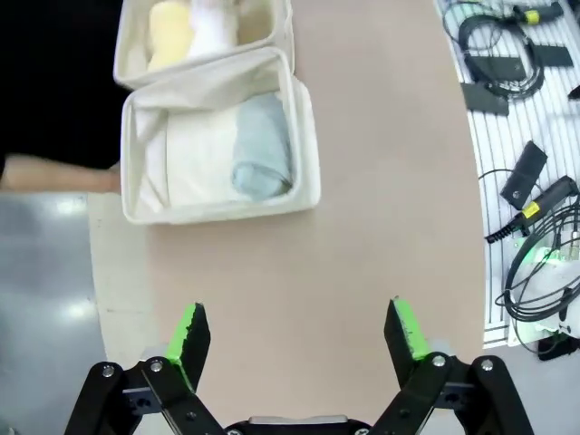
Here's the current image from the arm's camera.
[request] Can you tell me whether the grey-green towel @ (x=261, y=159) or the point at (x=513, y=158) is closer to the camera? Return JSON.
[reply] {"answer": "grey-green towel @ (x=261, y=159)"}
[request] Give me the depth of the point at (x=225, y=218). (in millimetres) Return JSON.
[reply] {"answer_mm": 550}
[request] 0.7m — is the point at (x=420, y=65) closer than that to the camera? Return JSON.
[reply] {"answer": true}
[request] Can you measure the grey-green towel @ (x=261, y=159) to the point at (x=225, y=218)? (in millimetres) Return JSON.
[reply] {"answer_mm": 212}
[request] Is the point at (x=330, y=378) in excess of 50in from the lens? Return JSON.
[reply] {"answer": false}
